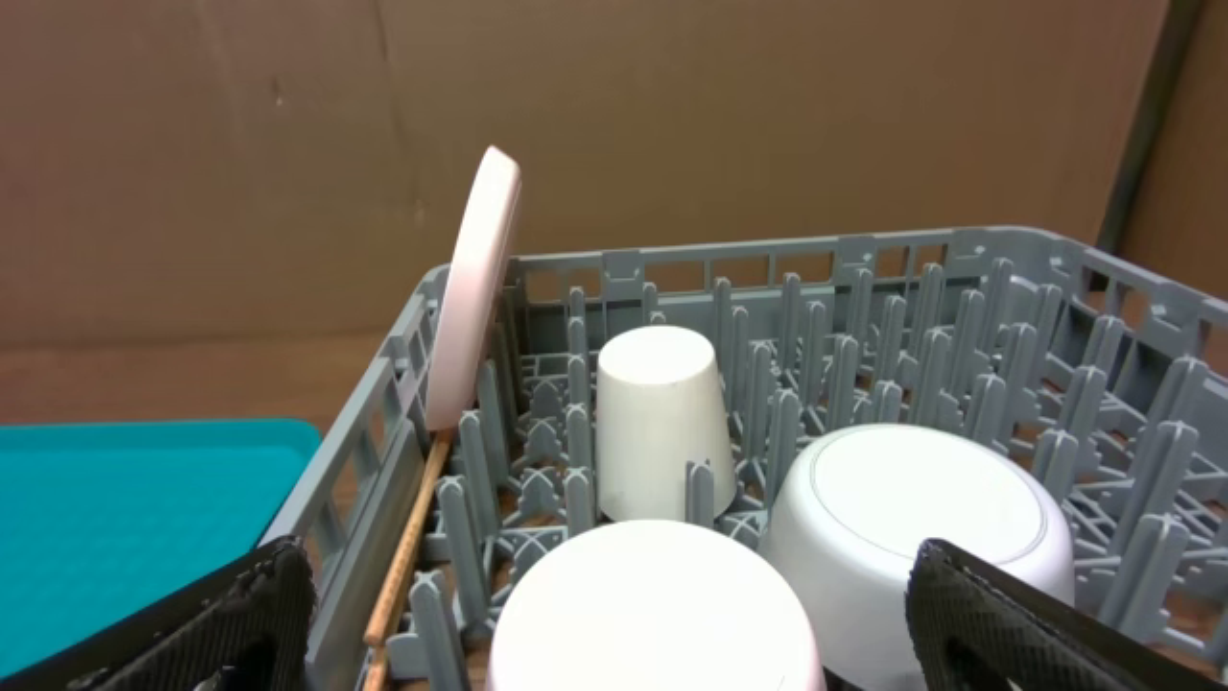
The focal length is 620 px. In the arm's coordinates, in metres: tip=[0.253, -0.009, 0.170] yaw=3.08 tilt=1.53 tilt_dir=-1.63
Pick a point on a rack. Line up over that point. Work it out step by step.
Rack: pixel (921, 306)
Spot straight below the gripper: below the image
Offset right in the image ≈ 0.224 m
Offset up in the image ≈ 0.359 m
Image right, in the arm's axes = (cos(yaw), sin(yaw)) = (cos(3.08), sin(3.08)) = (-0.998, 0.062)
Image up, in the arm's axes = (-sin(yaw), cos(yaw)) = (-0.062, -0.998)
Move = offset right × image right + offset up × image up = 0.224 × (-0.998, 0.062) + 0.359 × (-0.062, -0.998) = (-0.246, -0.344) m
Goal = tip + move = (0.253, -0.009) + (-0.246, -0.344) = (0.007, -0.353) m
Length of the move = √((-0.246)² + (-0.344)²) = 0.423 m
Already lined up (within 0.02 m)? 0.423 ≥ 0.02, so no
